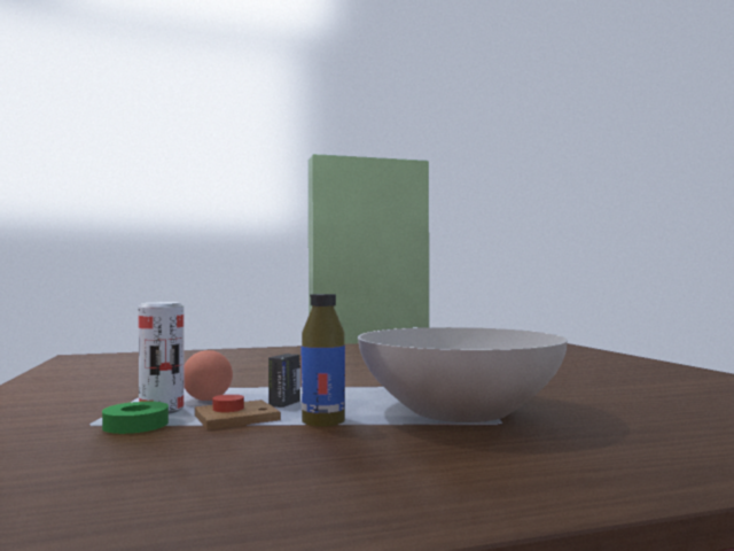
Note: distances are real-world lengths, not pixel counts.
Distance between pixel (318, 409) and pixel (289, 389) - 11.1 cm
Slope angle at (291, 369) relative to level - 90 deg
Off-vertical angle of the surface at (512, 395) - 42 deg
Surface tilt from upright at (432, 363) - 16 deg
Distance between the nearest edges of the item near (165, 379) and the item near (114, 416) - 0.6 cm
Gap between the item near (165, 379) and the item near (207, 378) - 1.0 cm
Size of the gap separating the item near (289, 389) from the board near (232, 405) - 1.1 cm
